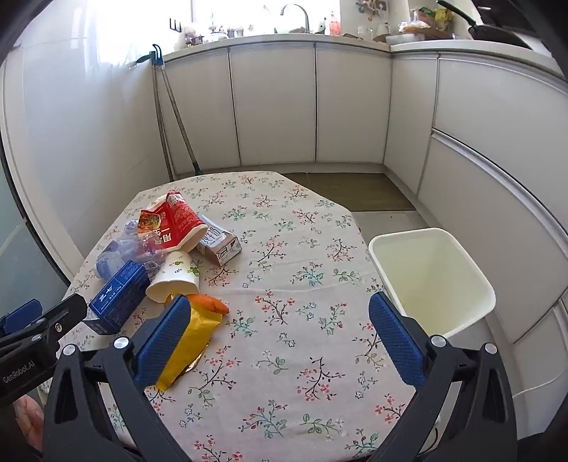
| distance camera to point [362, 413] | 164 millimetres |
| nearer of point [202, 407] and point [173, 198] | Point [202, 407] |
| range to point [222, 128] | 984 millimetres |
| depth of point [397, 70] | 720 millimetres |
